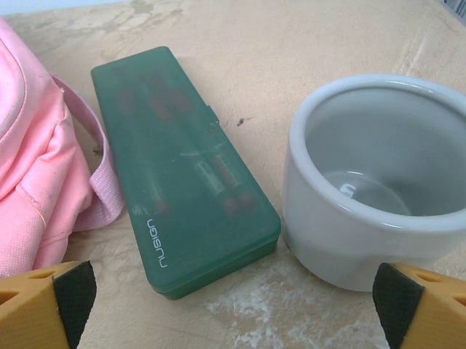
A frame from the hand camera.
The image puts the green pencil case at a depth of 15 cm.
The breadth of the green pencil case is about 6 cm.
The grey cup has a depth from the camera of 17 cm.
